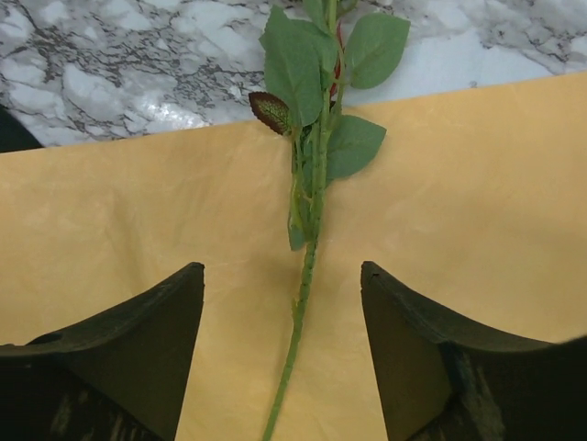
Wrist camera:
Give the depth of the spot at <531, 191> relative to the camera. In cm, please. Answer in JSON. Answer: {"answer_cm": 19.7}
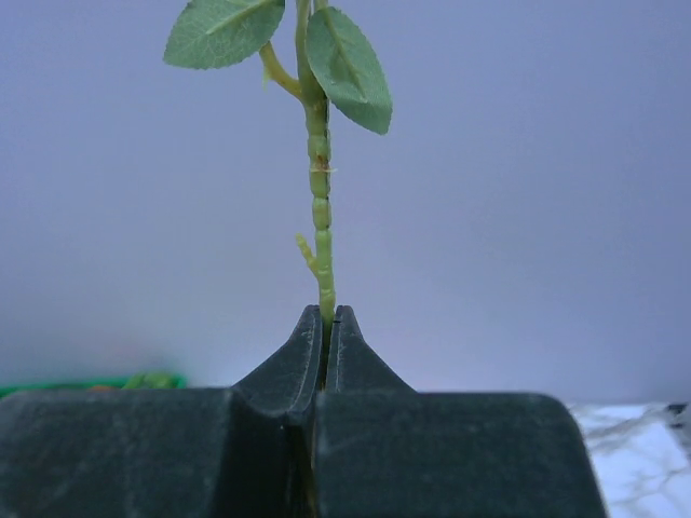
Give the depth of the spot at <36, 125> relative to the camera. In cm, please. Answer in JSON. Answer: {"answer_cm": 47.3}
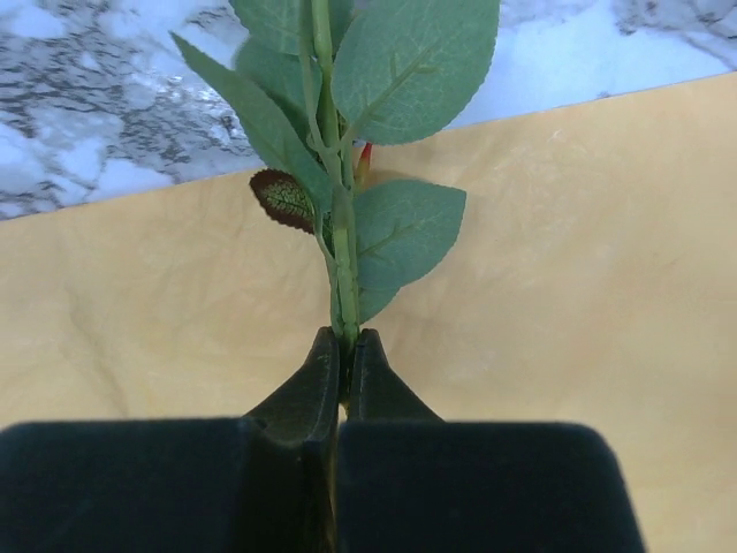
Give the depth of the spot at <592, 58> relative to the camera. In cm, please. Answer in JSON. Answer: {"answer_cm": 14.6}
